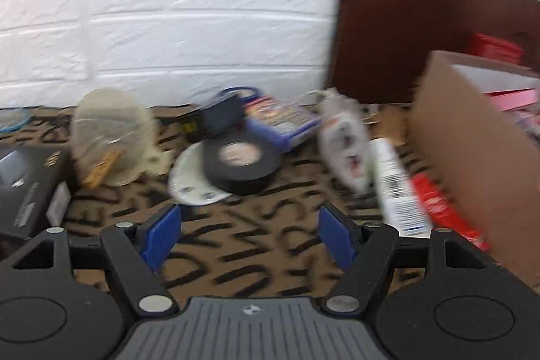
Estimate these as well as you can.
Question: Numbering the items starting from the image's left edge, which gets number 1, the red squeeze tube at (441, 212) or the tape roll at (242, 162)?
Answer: the tape roll

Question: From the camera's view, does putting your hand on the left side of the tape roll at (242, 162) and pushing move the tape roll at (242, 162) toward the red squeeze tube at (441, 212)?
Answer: yes

